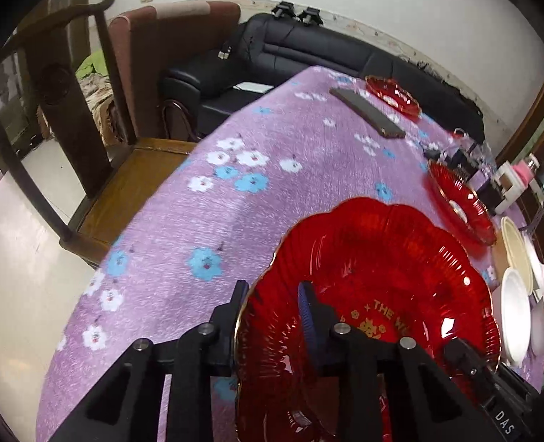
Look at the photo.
Prompt: what depth is the counter at (175, 217) at
Response: 15.0 centimetres

Prompt: Looking at this photo, what's the depth of the spot at pixel (139, 87)?
Response: 79.0 centimetres

Prompt: Find the distance between the spot at pixel (191, 235) and the camera.
Response: 14.4 centimetres

Prompt: Estimate the distance from the camera to the spot at pixel (338, 286).
Response: 14.2 centimetres

Prompt: Are the camera and the spot at pixel (323, 327) less than 4 centimetres apart? Answer yes or no.
Response: No

Prompt: The counter at (175, 217) from the spot at pixel (323, 327), distance?
Response: 12.4 centimetres

